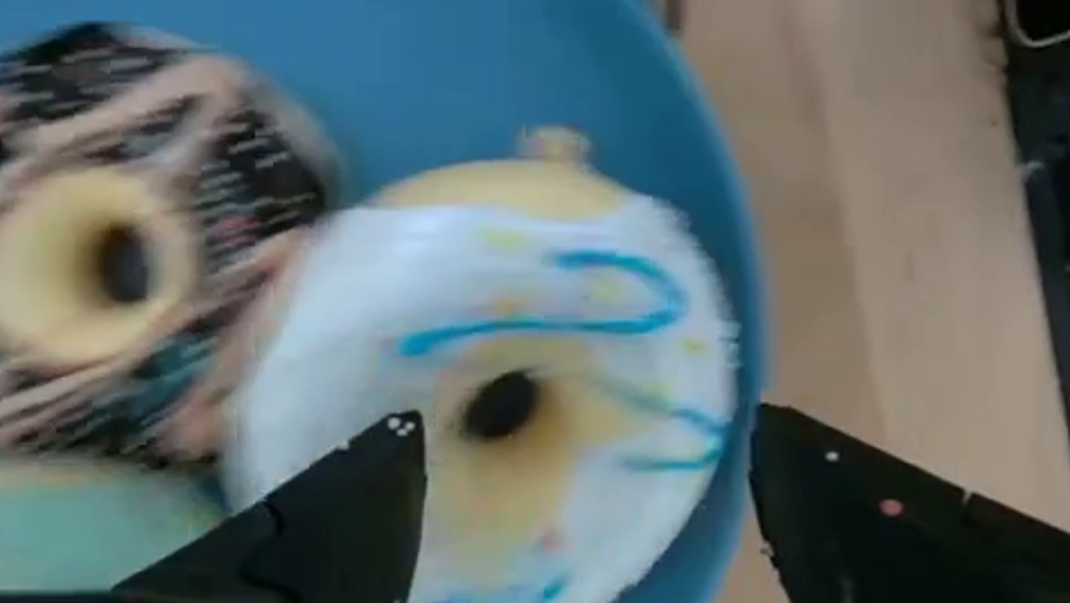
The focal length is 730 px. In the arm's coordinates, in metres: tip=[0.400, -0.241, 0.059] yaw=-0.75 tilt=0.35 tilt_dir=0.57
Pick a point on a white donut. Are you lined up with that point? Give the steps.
White donut: at (497, 394)
Going straight down, the gripper lands at: (576, 420)
Error right in the image ~ -0.013 m
Error up in the image ~ 0.005 m
Image right, in the arm's axes = (cos(yaw), sin(yaw)) = (cos(-0.75), sin(-0.75)) = (0.732, -0.682)
Image up, in the arm's axes = (-sin(yaw), cos(yaw)) = (0.682, 0.732)
Move = error right * image right + error up * image up = -0.013 * (0.732, -0.682) + 0.005 * (0.682, 0.732) = (-0.006, 0.013) m
Target = tip + move = (0.400, -0.241) + (-0.006, 0.013) = (0.394, -0.228) m
Distance to move = sqrt((-0.006)**2 + 0.013**2) = 0.014 m
Lined up (within 0.02 m)? 0.014 < 0.02, so yes
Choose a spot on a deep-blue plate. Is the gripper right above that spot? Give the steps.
Deep-blue plate: at (461, 21)
Going straight down, the gripper lands at: (576, 420)
Error right in the image ~ -0.017 m
Error up in the image ~ 0.070 m
Image right, in the arm's axes = (cos(yaw), sin(yaw)) = (cos(-0.75), sin(-0.75)) = (0.732, -0.682)
Image up, in the arm's axes = (-sin(yaw), cos(yaw)) = (0.682, 0.732)
Move = error right * image right + error up * image up = -0.017 * (0.732, -0.682) + 0.070 * (0.682, 0.732) = (0.035, 0.063) m
Target = tip + move = (0.400, -0.241) + (0.035, 0.063) = (0.435, -0.178) m
Distance to move = sqrt(0.035**2 + 0.063**2) = 0.072 m
Lined up (within 0.02 m)? 0.072 >= 0.02, so no
